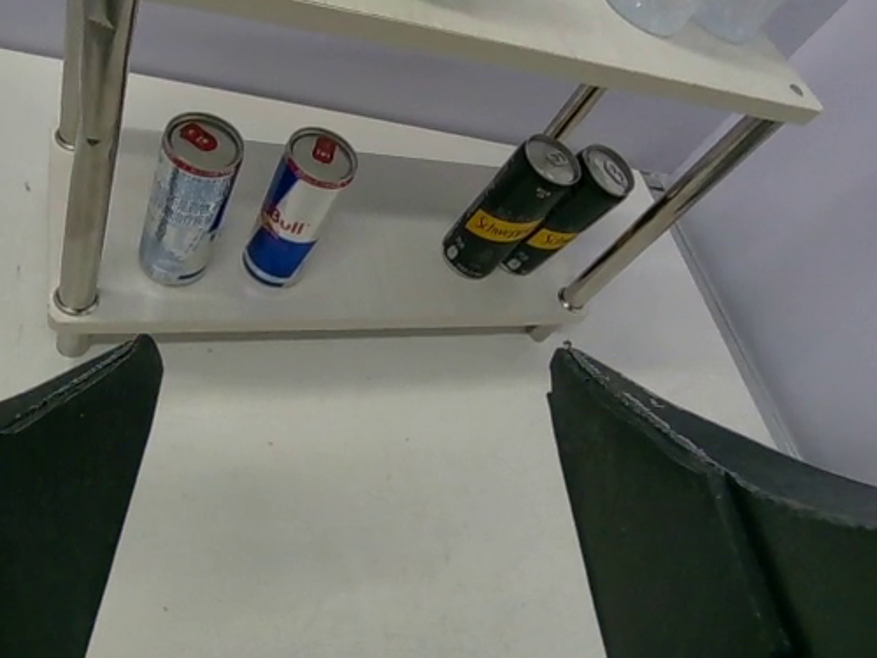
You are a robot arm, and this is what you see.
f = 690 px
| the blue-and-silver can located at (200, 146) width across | 5 centimetres |
